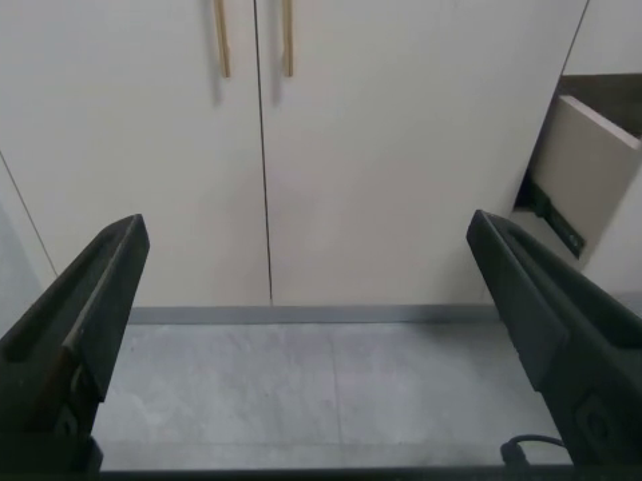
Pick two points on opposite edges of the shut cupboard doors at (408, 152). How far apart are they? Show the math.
True size ≈ 41.1 cm
Endpoints: (265, 152), (530, 152)
Size in pixels = 530 − 265 = 265 px
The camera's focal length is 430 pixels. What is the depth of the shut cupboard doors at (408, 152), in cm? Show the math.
Depth = focal length × true size / size in pixels = 430 × 41.1 / 265 = 66.7 cm
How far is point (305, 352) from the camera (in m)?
0.913
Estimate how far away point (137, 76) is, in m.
0.586
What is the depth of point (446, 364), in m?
0.883
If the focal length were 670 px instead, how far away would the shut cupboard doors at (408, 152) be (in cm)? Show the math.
Depth = focal length × true size / size in pixels = 670 × 41.1 / 265 = 103.9 cm
